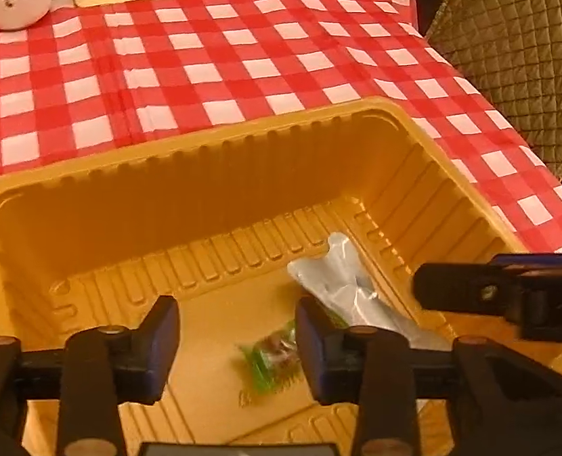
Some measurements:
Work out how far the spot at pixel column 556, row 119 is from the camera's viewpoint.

786 millimeters

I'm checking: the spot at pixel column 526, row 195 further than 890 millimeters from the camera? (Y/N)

N

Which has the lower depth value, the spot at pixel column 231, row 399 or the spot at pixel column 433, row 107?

the spot at pixel column 231, row 399

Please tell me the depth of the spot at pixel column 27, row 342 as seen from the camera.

194 millimeters

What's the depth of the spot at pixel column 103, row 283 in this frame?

279 millimeters

